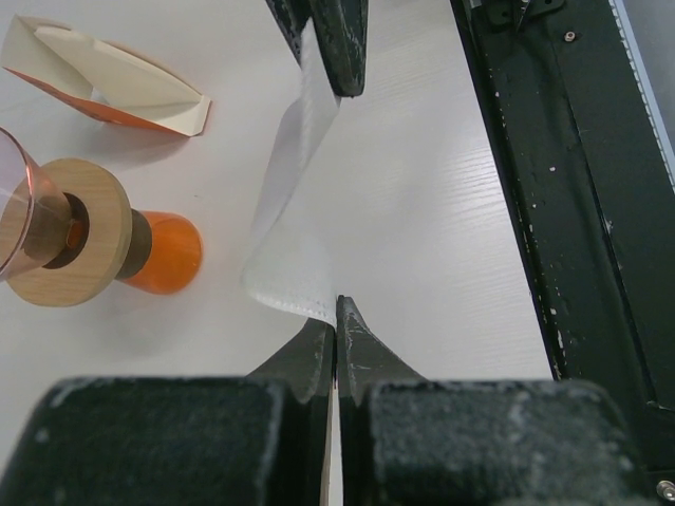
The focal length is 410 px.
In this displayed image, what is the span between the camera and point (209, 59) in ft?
1.60

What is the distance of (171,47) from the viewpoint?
50.3cm

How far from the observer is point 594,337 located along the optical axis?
34.4 centimetres

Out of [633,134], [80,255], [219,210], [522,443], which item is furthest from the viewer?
[219,210]

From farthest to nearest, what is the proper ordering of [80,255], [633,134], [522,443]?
[633,134] → [80,255] → [522,443]

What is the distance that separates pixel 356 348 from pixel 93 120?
0.55 metres

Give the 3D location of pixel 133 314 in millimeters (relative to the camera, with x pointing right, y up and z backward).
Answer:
(-227, -68, -459)

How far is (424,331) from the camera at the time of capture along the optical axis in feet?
1.25

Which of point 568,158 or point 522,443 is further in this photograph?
point 568,158

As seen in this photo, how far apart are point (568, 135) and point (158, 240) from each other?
0.40 meters

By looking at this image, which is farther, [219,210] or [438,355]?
[219,210]

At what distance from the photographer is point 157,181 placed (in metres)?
0.48

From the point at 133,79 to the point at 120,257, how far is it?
0.23 m

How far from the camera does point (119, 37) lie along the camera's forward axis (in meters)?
0.53

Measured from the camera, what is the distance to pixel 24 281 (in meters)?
0.33

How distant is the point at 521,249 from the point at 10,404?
0.59 meters

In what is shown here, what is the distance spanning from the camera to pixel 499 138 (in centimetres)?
39.5

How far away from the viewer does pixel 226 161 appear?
46.0 centimetres

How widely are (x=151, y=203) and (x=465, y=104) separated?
359 mm

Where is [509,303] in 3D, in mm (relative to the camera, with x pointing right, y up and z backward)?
(155, -46, -368)

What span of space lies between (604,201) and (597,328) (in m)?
0.11

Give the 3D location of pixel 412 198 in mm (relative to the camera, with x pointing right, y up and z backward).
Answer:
(73, 54, -403)
